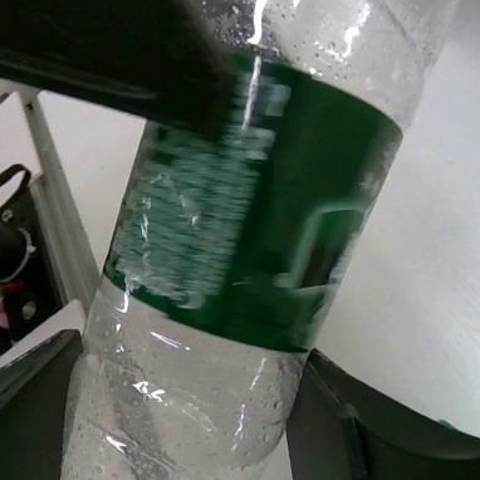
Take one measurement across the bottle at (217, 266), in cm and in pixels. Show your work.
Real size ≈ 5.4 cm
Edge pixels: (115, 226), (327, 309)
Size in the image = √((327 − 115)² + (309 − 226)²) = 228 px
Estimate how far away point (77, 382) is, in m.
0.124
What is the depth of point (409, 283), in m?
0.349
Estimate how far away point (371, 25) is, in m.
0.101
